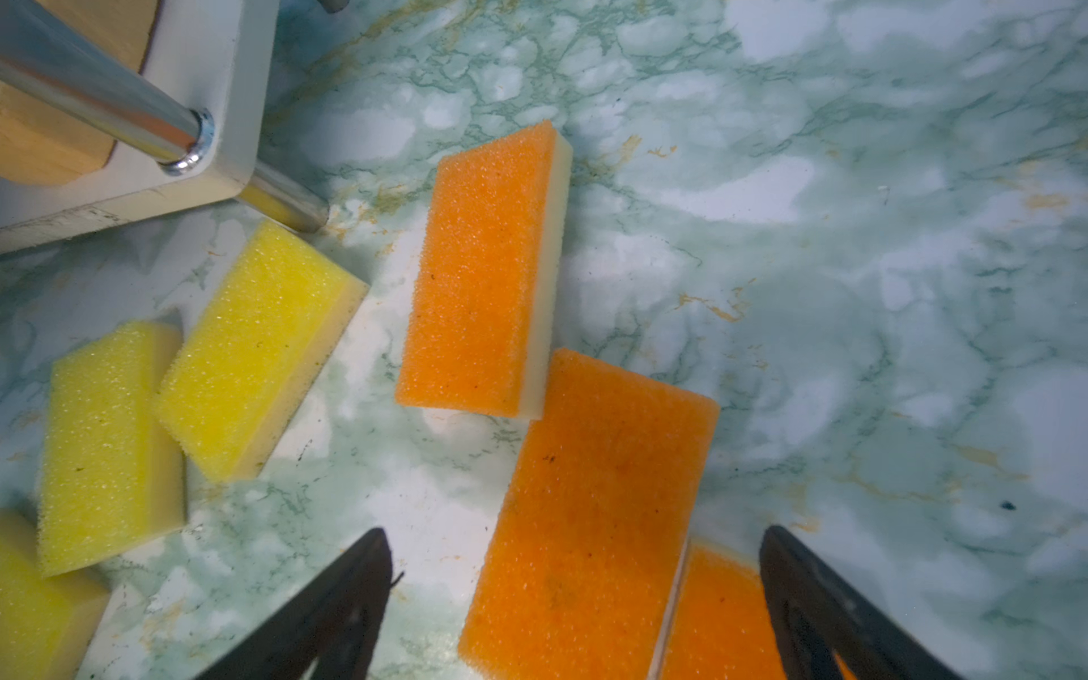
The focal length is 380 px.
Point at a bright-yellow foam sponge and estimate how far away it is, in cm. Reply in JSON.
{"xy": [255, 352], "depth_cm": 19.4}
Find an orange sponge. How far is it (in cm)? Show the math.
Pixel: (587, 542)
Edges: (503, 505), (678, 560)
Apparent size = √((678 - 503)² + (560 - 505)²) = 183 px
Real size ≈ 6.6 cm
Depth = focal length · real size / apparent size = 380 · 6.6 / 183 = 13.7 cm
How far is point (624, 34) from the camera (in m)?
0.206
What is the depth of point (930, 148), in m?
0.158
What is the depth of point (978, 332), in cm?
14.1
